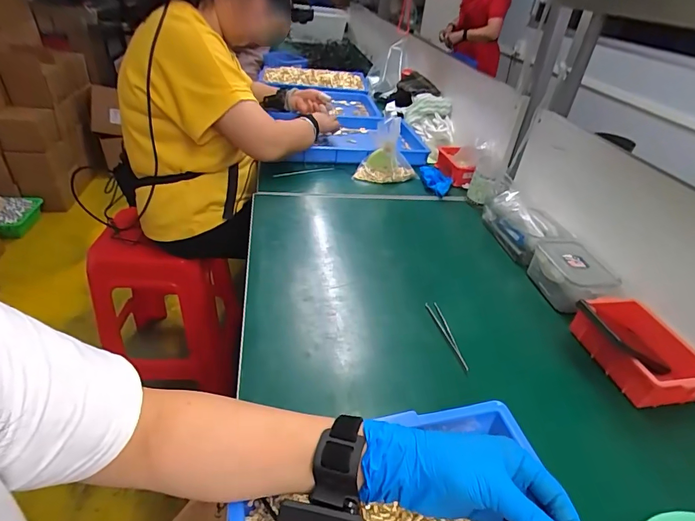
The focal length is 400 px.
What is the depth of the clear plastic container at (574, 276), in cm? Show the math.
Opposite edges: (540, 241), (602, 296)
True span ≈ 13.5 cm
Span in pixels = √((602 − 540)² + (296 − 241)²) = 83 px
Depth = focal length × true span / span in pixels = 400 × 13.5 / 83 = 65.1 cm
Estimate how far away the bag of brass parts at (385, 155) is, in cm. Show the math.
Opposite edges: (390, 116), (390, 183)
True span ≈ 16.1 cm
Span in pixels = 183 − 116 = 67 px
Depth = focal length × true span / span in pixels = 400 × 16.1 / 67 = 96.1 cm
